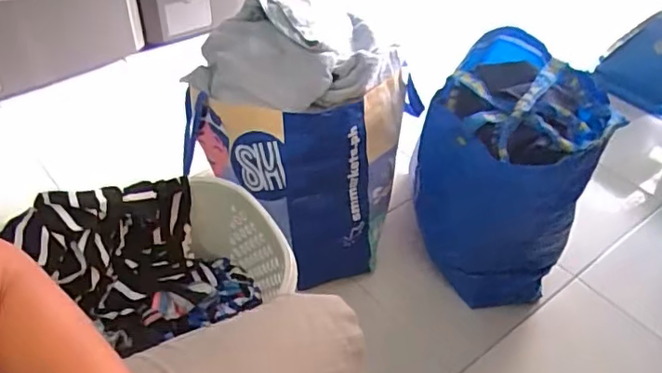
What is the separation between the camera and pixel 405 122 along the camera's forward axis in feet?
4.501

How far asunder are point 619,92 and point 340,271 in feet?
3.536

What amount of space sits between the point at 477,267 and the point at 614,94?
2.918ft

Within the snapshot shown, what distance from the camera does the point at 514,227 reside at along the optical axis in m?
1.091

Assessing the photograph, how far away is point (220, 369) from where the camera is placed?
508mm

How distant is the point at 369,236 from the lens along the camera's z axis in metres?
1.196

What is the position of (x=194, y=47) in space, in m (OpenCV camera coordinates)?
(-0.399, -0.405, 1.707)

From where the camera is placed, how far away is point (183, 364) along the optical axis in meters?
0.514

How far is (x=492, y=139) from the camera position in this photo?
1.009 meters

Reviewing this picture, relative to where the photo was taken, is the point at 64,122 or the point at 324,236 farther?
the point at 64,122

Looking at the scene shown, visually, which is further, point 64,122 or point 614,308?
point 64,122

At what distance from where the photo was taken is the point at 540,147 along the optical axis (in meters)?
0.994

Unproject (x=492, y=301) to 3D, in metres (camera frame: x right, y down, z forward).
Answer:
(0.330, 0.236, 1.201)

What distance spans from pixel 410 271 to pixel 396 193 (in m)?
0.255

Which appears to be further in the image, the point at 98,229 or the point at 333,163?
the point at 333,163

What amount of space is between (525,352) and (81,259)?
2.790 ft

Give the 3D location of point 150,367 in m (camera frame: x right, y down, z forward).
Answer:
(-0.161, 0.161, 0.512)

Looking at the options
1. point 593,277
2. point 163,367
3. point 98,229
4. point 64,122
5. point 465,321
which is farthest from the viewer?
point 64,122

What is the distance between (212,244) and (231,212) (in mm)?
88

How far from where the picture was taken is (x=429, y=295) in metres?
1.202

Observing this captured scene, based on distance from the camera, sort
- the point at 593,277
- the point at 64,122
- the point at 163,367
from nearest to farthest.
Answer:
the point at 163,367, the point at 593,277, the point at 64,122

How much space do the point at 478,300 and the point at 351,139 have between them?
0.433 metres

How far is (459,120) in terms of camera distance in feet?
3.480
